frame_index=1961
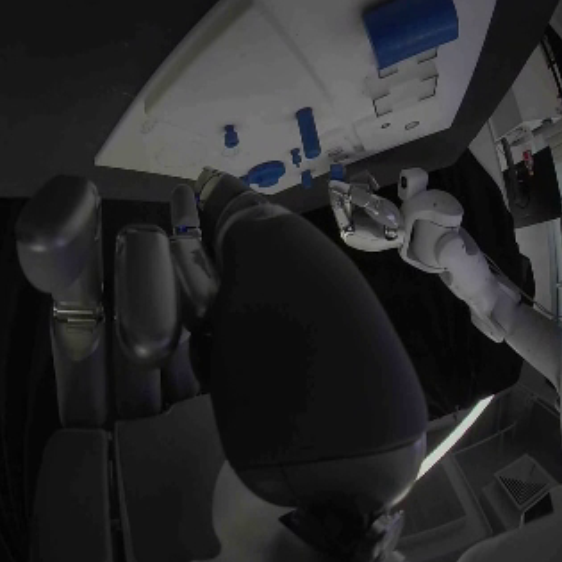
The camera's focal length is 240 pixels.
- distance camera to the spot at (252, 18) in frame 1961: 9.3cm
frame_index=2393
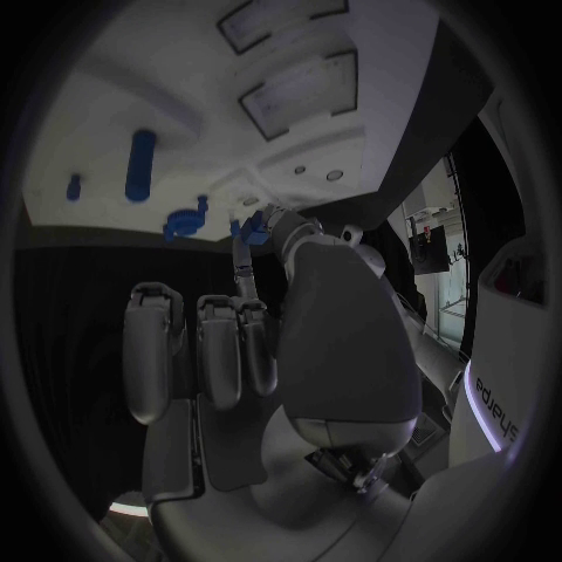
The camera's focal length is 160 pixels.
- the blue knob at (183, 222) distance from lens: 20.8cm
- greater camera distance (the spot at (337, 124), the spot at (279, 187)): the spot at (279, 187)
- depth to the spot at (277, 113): 7.7cm
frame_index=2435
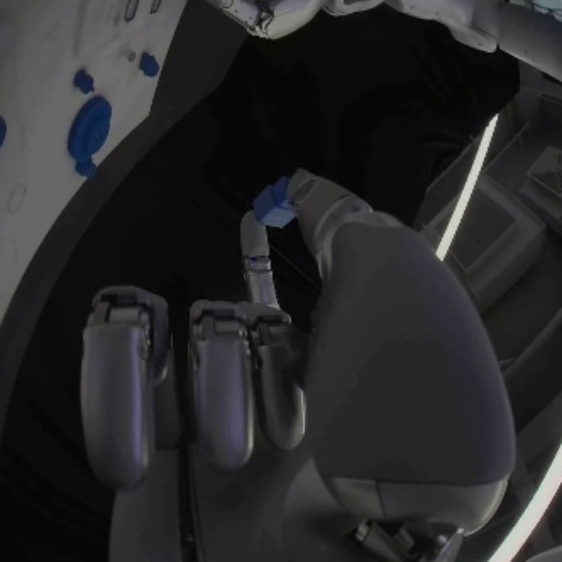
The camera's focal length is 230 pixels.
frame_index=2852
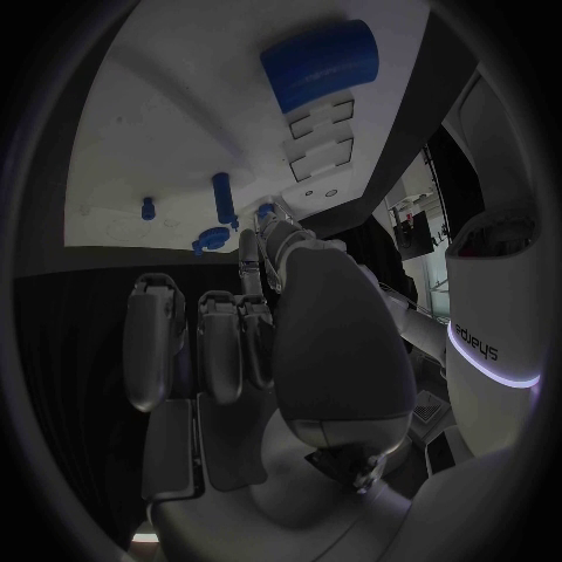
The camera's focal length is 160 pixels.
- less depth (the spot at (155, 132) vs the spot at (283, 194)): the spot at (155, 132)
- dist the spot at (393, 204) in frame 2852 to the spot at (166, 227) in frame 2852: 170.6cm
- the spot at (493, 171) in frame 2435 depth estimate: 182.6cm
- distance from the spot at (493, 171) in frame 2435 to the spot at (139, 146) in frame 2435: 323.0cm
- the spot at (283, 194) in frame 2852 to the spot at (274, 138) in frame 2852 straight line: 10.5cm
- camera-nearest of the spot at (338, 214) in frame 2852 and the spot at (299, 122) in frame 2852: the spot at (299, 122) in frame 2852
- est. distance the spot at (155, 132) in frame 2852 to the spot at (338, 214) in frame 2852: 44.4cm
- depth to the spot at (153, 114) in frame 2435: 34.8cm
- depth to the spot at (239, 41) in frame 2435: 49.7cm
